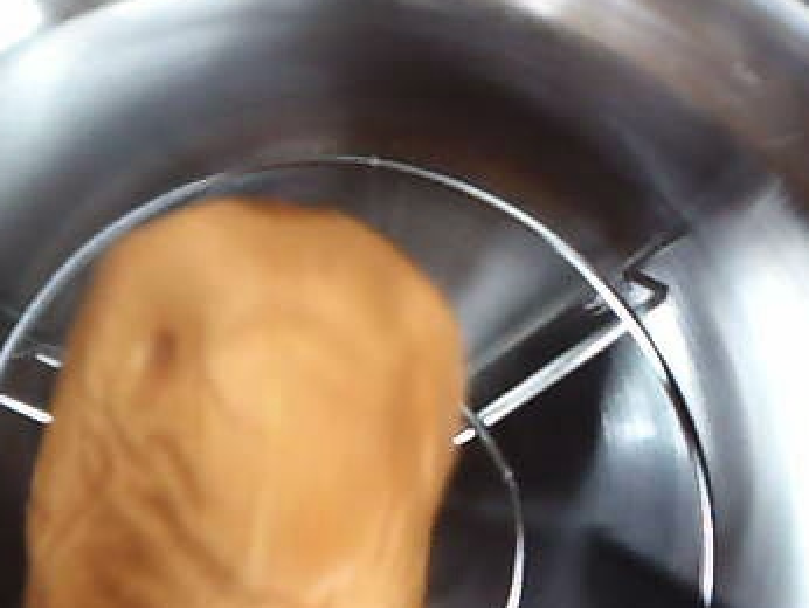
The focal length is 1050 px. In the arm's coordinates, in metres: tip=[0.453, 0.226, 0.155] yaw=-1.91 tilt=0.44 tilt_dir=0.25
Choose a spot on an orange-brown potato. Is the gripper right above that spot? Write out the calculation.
Orange-brown potato: at (232, 532)
Where the gripper would land: (270, 572)
Offset right in the image ≈ 0.000 m
Offset up in the image ≈ 0.009 m
Image right, in the arm's axes = (cos(yaw), sin(yaw)) = (cos(-1.91), sin(-1.91)) = (-0.333, -0.943)
Image up, in the arm's axes = (-sin(yaw), cos(yaw)) = (0.943, -0.333)
Move = offset right * image right + offset up * image up = 0.000 * (-0.333, -0.943) + 0.009 * (0.943, -0.333) = (0.008, -0.003) m
Target = tip + move = (0.453, 0.226) + (0.008, -0.003) = (0.461, 0.223) m
Length of the move = sqrt(0.008^2 + (-0.003)^2) = 0.009 m
Lined up (within 0.02 m)? 0.009 < 0.02, so yes
